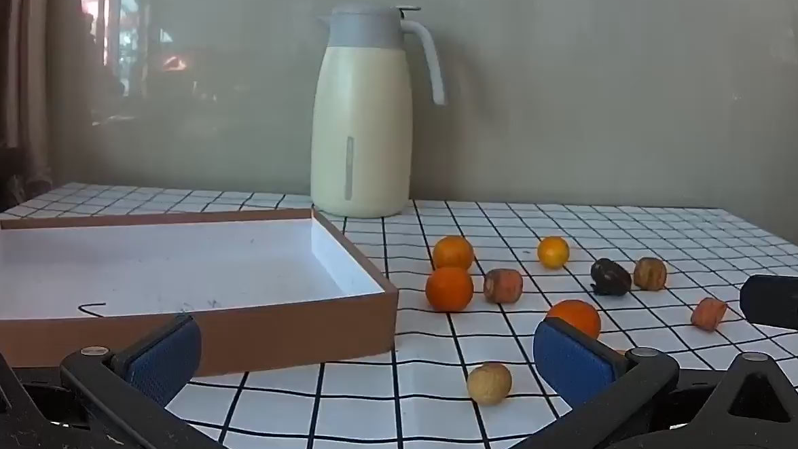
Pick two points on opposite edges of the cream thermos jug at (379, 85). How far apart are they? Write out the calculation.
Physical size ≈ 27.0 cm
Opposite edges: (372, 218), (384, 7)
Size in pixels = √((384 - 372)² + (218 - 7)²) = 211 px
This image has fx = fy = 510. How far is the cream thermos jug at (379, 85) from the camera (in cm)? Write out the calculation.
Depth = focal length × physical size / size in pixels = 510 × 27.0 / 211 = 65.3 cm
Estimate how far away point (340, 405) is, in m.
0.281
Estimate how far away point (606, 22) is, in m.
0.730
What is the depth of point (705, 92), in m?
0.751
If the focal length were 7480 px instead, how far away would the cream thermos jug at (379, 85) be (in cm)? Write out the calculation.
Depth = focal length × physical size / size in pixels = 7480 × 27.0 / 211 = 957.2 cm
